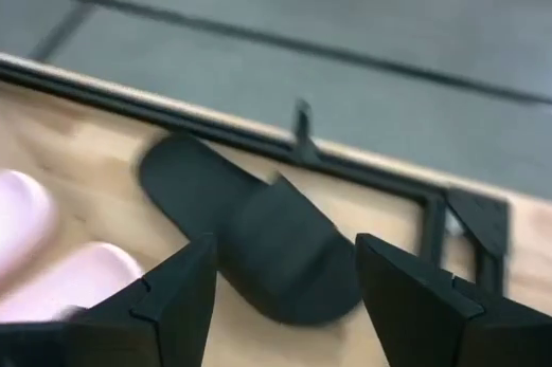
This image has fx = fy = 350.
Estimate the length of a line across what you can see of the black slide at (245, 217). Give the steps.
Physical span ≈ 24.2 cm
Edges: (165, 138), (342, 314)
Apparent span = √((342 - 165)² + (314 - 138)²) = 250 px
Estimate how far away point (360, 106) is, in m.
1.523
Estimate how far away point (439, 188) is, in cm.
34.2
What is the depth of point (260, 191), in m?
0.290
